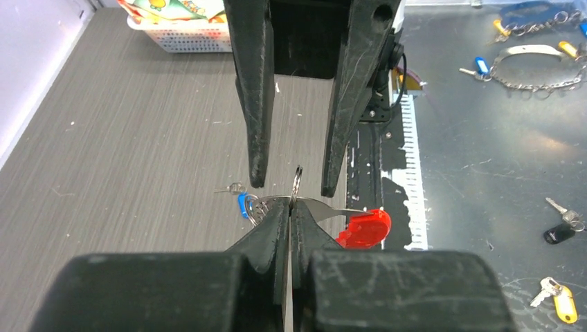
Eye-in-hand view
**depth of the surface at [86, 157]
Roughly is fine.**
It's about 61 cm away.

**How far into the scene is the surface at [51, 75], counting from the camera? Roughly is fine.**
Somewhere near 72 cm.

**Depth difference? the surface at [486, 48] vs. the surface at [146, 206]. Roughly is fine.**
Around 10 cm deeper.

